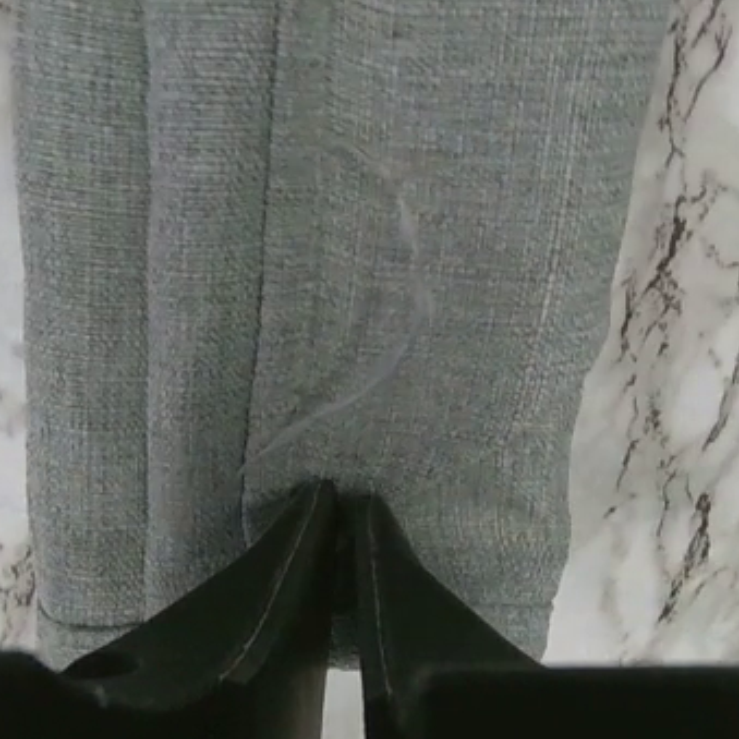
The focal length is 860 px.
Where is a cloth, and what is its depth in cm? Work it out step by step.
Pixel: (330, 107)
Edges: (27, 269), (611, 269)
Apparent span = 611 - 27 = 584 px
Real span ~ 9.3 cm
Depth = focal length * real span / apparent span = 860 * 9.3 / 584 = 13.7 cm
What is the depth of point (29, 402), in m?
0.14
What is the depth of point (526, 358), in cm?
14.4
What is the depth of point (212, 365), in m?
0.14
